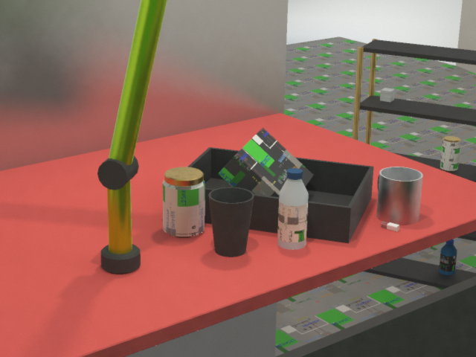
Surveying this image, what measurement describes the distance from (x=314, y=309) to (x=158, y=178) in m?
1.465

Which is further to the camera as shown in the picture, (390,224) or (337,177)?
(337,177)

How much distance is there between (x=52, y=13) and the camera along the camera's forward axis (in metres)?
2.189

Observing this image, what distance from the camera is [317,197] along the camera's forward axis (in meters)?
2.092

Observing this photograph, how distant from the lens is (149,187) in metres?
2.141

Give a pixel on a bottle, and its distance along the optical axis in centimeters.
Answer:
(292, 212), 180.8 centimeters

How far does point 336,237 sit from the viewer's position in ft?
6.139

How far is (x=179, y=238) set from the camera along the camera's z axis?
1.875 metres

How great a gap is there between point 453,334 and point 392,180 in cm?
54.7

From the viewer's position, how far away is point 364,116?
19.319 ft

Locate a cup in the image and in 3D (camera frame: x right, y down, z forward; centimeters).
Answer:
[230, 219], at (-1.3, 7.6, 176.1)

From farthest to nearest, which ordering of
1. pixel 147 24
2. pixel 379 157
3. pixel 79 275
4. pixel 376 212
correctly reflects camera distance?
pixel 379 157 > pixel 376 212 > pixel 79 275 > pixel 147 24

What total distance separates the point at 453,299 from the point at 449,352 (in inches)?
3.59

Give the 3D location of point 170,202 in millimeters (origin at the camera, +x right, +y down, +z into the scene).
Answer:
(-131, 47, 1852)

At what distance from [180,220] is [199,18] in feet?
2.537

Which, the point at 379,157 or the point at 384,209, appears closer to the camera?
the point at 384,209

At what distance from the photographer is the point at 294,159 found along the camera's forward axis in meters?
2.084

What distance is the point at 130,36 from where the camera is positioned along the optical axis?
92.02 inches

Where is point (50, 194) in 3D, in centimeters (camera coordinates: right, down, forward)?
(-41.2, 3.5, 208.6)
